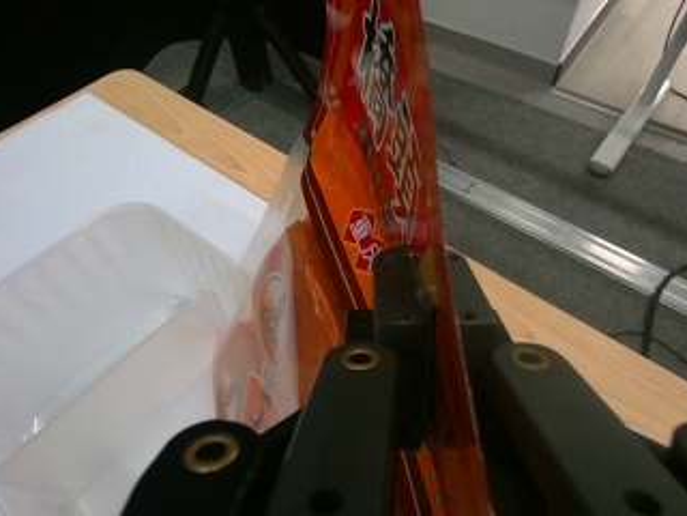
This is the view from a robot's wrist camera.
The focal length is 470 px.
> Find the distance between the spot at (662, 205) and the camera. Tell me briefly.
The spot at (662, 205) sits about 3.9 feet away.
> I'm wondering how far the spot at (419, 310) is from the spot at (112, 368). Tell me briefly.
0.7 feet or so.
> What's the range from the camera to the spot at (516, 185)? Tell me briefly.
Maybe 4.2 feet.
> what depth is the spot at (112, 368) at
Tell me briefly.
Close to 0.8 feet.
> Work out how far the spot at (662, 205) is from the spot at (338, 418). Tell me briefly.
~4.7 feet
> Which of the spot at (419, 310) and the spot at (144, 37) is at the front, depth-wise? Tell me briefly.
The spot at (419, 310), I think.
